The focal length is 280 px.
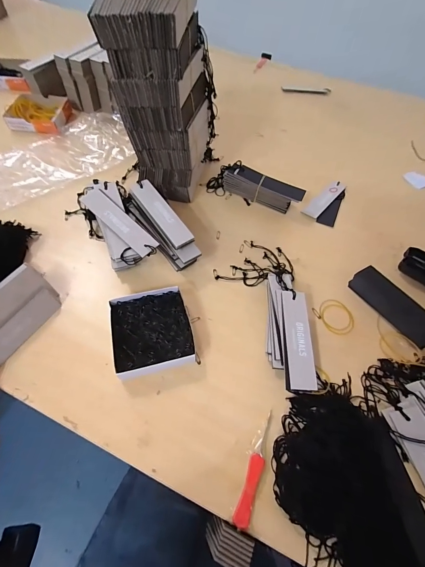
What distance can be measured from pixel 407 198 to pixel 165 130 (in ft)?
1.59

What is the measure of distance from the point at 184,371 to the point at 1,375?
0.734ft

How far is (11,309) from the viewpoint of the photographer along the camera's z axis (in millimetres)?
356

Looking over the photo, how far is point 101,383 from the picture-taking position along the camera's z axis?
34.9 centimetres

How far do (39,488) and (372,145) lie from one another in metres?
1.29

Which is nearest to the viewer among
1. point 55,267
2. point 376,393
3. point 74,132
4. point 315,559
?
point 315,559

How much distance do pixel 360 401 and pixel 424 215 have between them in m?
0.41

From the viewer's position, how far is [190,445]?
0.32 meters

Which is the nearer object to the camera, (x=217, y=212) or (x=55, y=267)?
(x=55, y=267)

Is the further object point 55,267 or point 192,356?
point 55,267

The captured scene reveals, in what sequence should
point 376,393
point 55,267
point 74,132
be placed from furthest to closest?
point 74,132 → point 55,267 → point 376,393

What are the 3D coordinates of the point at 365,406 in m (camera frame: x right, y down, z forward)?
(0.186, 0.149, 0.342)

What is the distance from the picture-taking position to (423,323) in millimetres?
384

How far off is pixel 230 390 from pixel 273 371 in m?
0.06

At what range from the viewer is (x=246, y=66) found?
86.5cm

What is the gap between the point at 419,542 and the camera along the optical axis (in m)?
0.28

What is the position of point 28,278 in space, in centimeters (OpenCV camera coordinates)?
(-25.1, -0.7, 38.5)

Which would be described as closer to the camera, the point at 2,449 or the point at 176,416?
the point at 176,416

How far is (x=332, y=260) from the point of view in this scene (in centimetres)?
47.2

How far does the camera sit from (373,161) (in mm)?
620

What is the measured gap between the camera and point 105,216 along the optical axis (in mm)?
390

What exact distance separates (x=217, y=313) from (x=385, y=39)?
2.54 metres

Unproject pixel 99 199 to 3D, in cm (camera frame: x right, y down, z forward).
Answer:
(-16.1, -12.0, 40.3)
